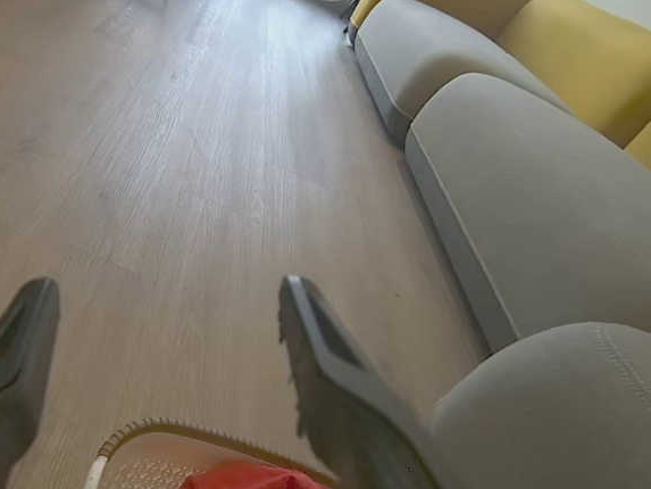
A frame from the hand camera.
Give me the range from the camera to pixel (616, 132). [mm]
Approximately 2019 millimetres.
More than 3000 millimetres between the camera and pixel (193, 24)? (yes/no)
No.
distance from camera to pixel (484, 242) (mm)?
Approximately 1279 millimetres.
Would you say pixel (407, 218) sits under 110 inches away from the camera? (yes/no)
Yes.
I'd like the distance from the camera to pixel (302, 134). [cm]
Approximately 166.1 centimetres.
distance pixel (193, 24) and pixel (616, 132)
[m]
Approximately 1.466 metres.
